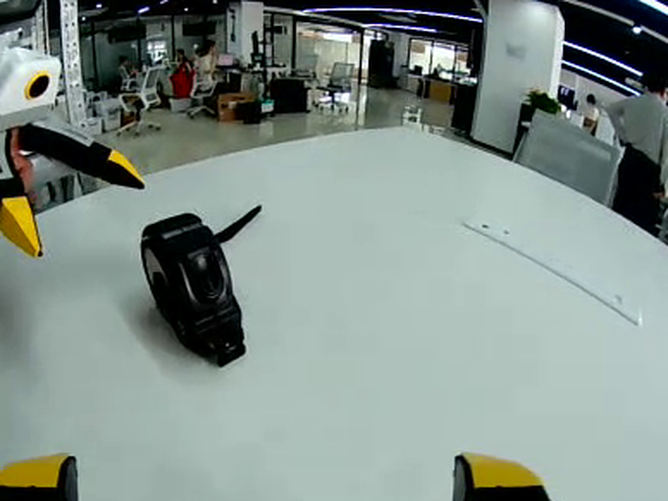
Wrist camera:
Query: Quick one: how much further out is the spot at (383,90) than the spot at (350,222)? [feet] Answer in a sentence.
Result: The spot at (383,90) is more remote from the camera than the spot at (350,222) by 17.4 feet.
Query: For the spot at (312,417) and the spot at (260,62), which is farther from the camera? Answer in a sentence.
Result: Of the spot at (312,417) and the spot at (260,62), the one with the larger depth is the spot at (260,62).
Query: Quick one: depth of the tape measure at pixel (193,283)? [feet] Answer in a sentence.
Result: The tape measure at pixel (193,283) sits 0.7 feet from the camera.
Query: How far away does the spot at (265,117) sit from the point where this was shot? [feet] Answer in a sentence.
Result: The spot at (265,117) sits 14.9 feet from the camera.
